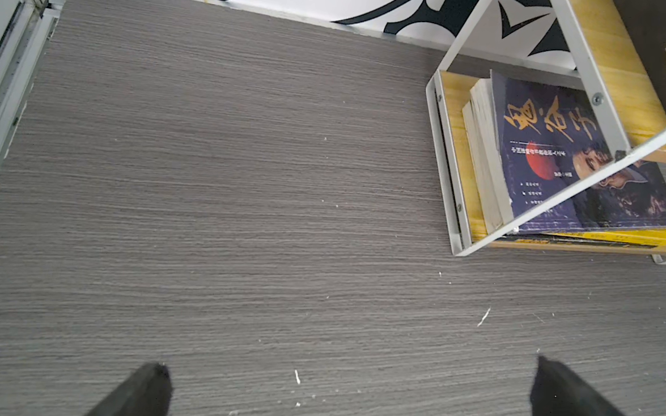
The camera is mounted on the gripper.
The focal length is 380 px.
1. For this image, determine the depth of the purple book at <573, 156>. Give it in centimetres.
36.6cm
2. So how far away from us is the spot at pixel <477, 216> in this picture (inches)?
14.6in
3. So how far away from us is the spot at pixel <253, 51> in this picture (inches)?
17.1in
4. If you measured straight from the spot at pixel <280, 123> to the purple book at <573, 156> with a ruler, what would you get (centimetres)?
29.9cm
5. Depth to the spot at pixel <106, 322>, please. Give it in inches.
11.8in
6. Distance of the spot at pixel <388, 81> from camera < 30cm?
No
